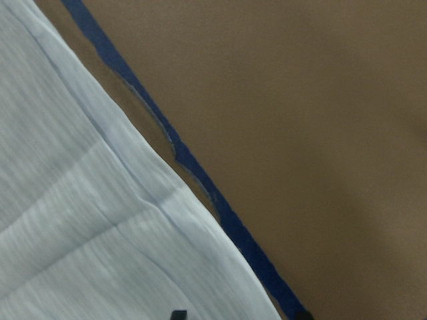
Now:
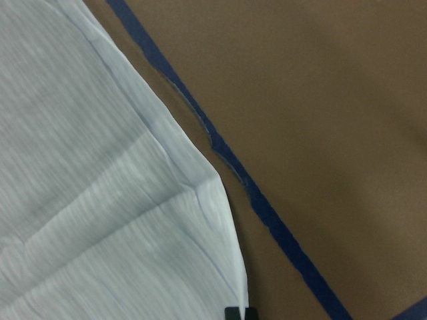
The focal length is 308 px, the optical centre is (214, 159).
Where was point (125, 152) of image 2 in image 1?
[75, 163]
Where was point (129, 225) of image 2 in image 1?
[81, 249]
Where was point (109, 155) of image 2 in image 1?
[57, 167]
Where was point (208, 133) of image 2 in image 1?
[171, 141]
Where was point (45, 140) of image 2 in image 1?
out of view
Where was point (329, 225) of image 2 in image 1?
[307, 244]
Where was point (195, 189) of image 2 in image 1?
[158, 205]
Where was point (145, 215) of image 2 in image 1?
[100, 237]
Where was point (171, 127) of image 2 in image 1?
[129, 135]
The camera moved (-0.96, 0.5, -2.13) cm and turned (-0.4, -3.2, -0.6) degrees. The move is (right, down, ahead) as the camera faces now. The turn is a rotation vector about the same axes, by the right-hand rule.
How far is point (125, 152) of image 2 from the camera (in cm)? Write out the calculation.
In image 1: (75, 163)
Lens distortion: small
Corrected for the turn = (75, 163) rotated by (0.4, 3.2, 0.6) degrees = (95, 159)
Shift in x = 95 - 125 = -30 px
Pixels from centre = 95 - 214 = -119 px
Depth = (focal length * move right - pixels from centre * move ahead) / shift = (308 * (-0.96) - (-119) * (-2.13)) / (-30) = (-295.68 - 253.47) / (-30) = -549.15 / (-30) = 18.3 cm
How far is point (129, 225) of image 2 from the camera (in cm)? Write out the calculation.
In image 1: (81, 249)
Lens distortion: small
Corrected for the turn = (81, 249) rotated by (0.4, 3.2, 0.6) degrees = (100, 243)
Shift in x = 100 - 129 = -29 px
Pixels from centre = 100 - 214 = -114 px
Depth = (focal length * move right - pixels from centre * move ahead) / shift = (308 * (-0.96) - (-114) * (-2.13)) / (-29) = (-295.68 - 242.82) / (-29) = -538.5 / (-29) = 18.6 cm
